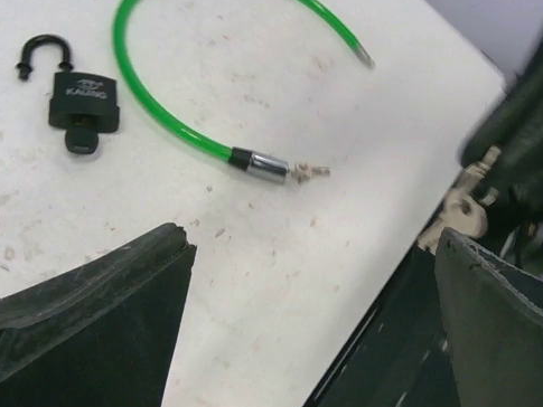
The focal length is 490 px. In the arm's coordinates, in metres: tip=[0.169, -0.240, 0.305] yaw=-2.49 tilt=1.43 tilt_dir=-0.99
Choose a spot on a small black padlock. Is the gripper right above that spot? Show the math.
Small black padlock: pixel (84, 107)
Going straight down, the gripper lands at: (154, 367)
Offset right in the image ≈ -0.102 m
Offset up in the image ≈ 0.200 m
Image right, in the arm's axes = (cos(yaw), sin(yaw)) = (cos(-2.49), sin(-2.49)) = (-0.795, -0.606)
Image up, in the arm's axes = (-sin(yaw), cos(yaw)) = (0.606, -0.795)
Move = offset right · image right + offset up · image up = -0.102 · (-0.795, -0.606) + 0.200 · (0.606, -0.795) = (0.202, -0.097) m
New position = tip + move = (0.169, -0.240) + (0.202, -0.097) = (0.371, -0.337) m
Length of the move = √(0.202² + (-0.097)²) = 0.224 m
Lined up (within 0.02 m)? 0.224 ≥ 0.02, so no
